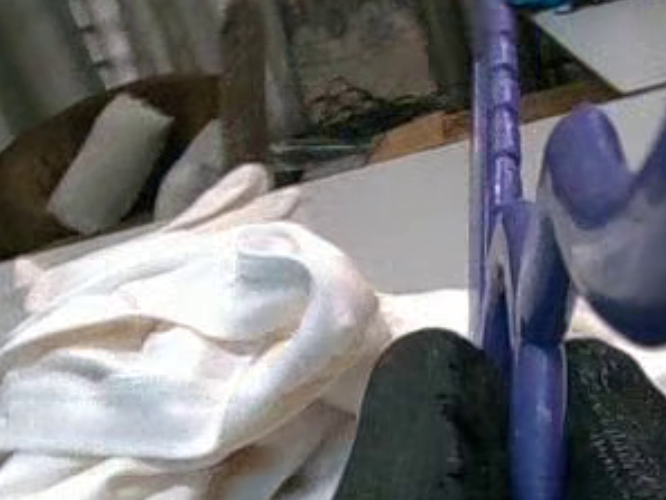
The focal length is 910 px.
Measured from the camera, the point at [245, 180] is 0.801 m away.
The range from the camera to the point at [12, 362] is 0.294 m.
The camera is separated from the point at [622, 375] by 0.077 m.
The point at [525, 310] sits 0.076 m from the camera.
From the point at [12, 362] to the point at [144, 393] it is 0.054 m.
The point at [144, 393] is at a depth of 0.266 m.
